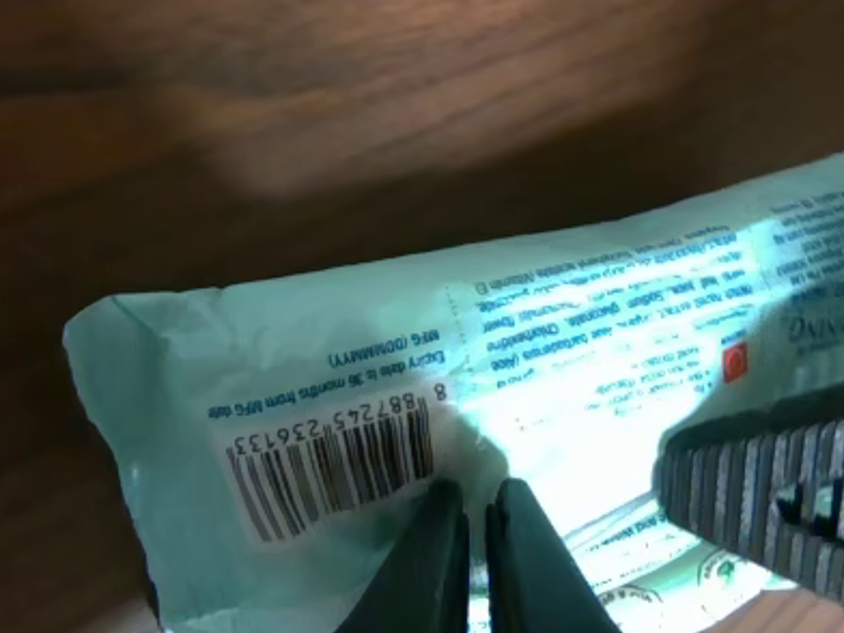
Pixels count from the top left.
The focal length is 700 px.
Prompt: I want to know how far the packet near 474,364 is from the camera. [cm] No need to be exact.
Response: That's 9cm.

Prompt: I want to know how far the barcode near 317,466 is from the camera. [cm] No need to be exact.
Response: That's 8cm.

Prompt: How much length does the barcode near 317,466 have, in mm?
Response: Estimated 23mm.

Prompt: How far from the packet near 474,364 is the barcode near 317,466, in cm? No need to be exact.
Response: Just about 2cm.

